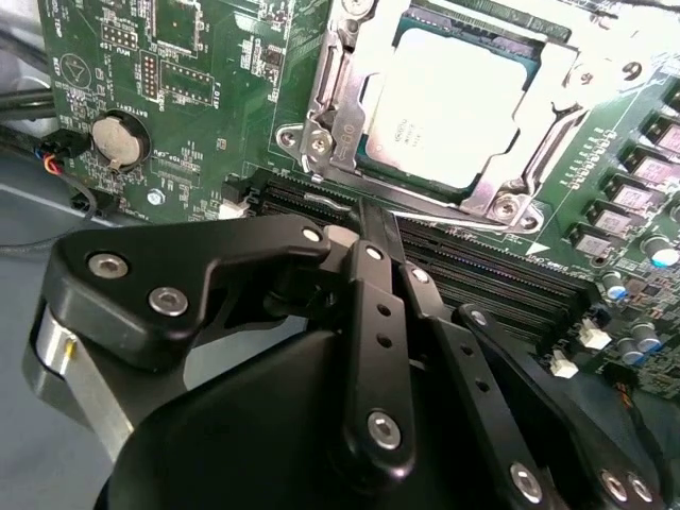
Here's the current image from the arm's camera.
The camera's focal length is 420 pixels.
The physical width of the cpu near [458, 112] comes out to 0.04 metres.
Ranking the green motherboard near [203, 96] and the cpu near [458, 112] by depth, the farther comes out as the green motherboard.
